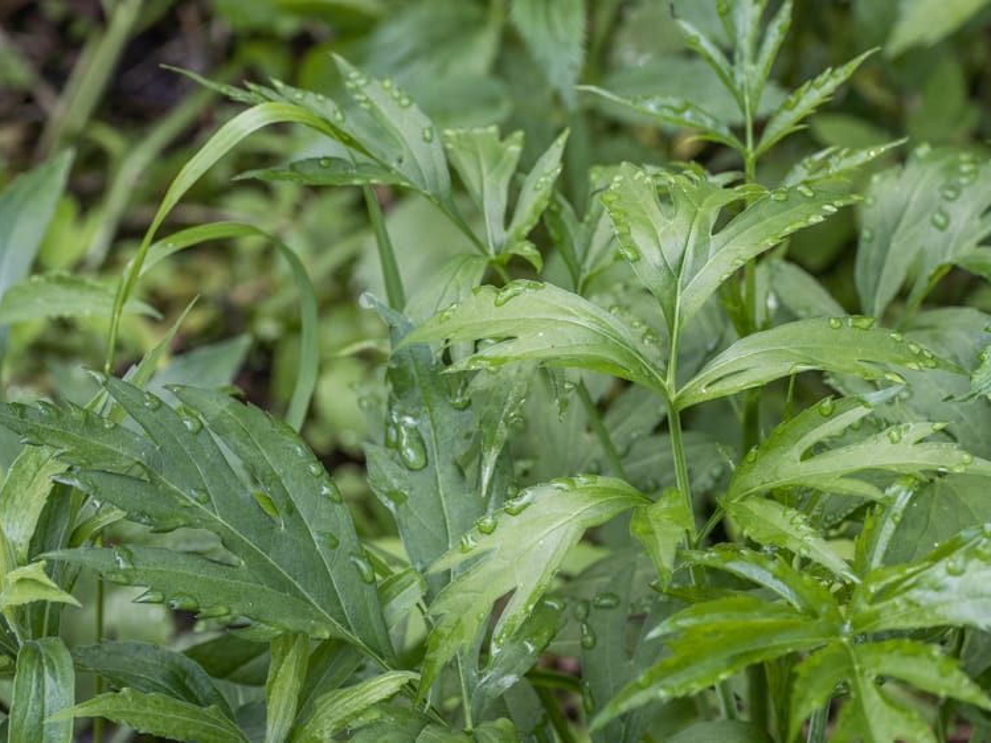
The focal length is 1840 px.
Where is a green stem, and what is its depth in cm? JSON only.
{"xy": [384, 250], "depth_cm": 62.3}
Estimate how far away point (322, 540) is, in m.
0.546
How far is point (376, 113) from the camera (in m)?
0.611
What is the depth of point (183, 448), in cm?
53.6
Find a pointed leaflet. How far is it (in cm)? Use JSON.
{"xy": [848, 452], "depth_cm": 50.8}
